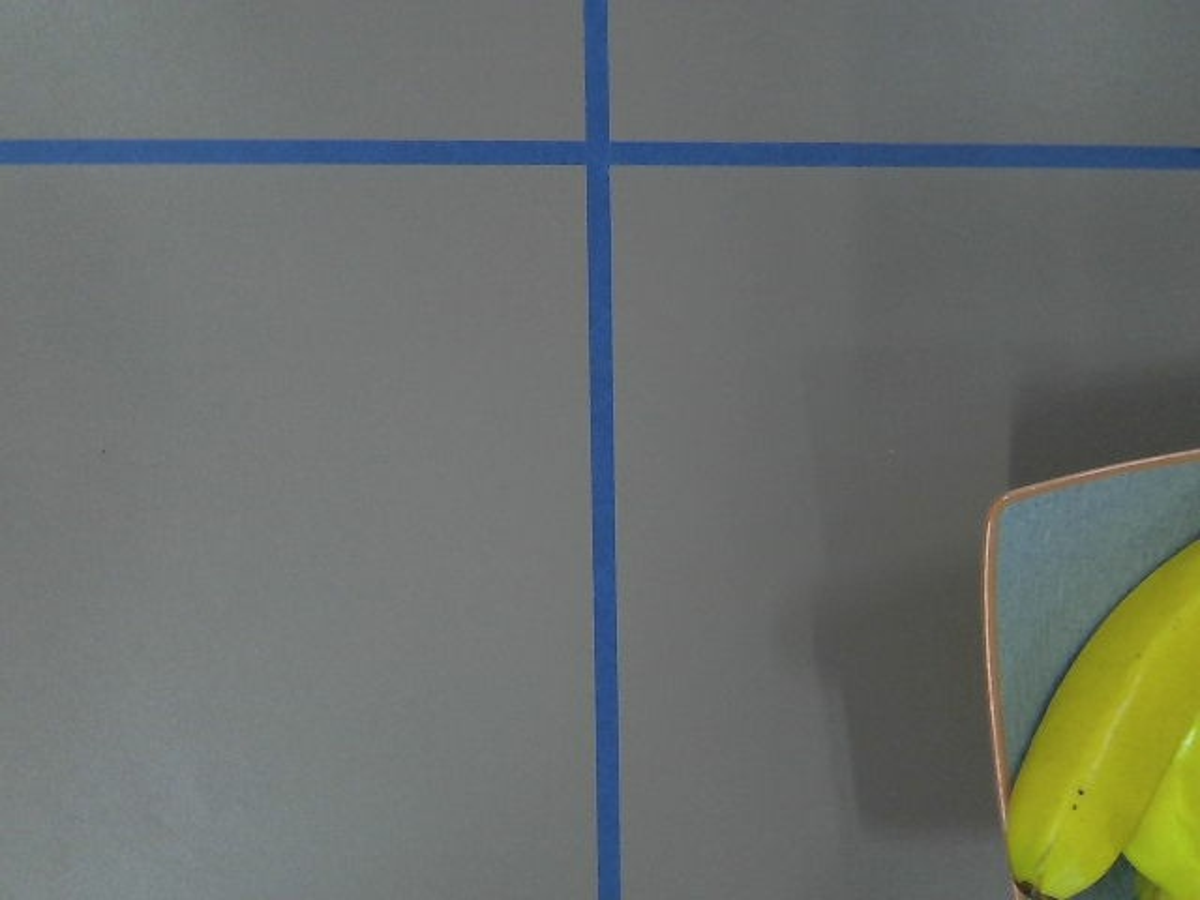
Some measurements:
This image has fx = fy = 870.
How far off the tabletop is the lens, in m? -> Approx. 0.373 m.
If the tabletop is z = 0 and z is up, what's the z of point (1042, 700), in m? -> Approx. 0.047 m.
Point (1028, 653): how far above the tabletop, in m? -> Approx. 0.051 m.
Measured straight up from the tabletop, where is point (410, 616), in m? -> Approx. 0.000 m.
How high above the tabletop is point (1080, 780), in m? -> Approx. 0.080 m.
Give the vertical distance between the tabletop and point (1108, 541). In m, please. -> Approx. 0.049 m.
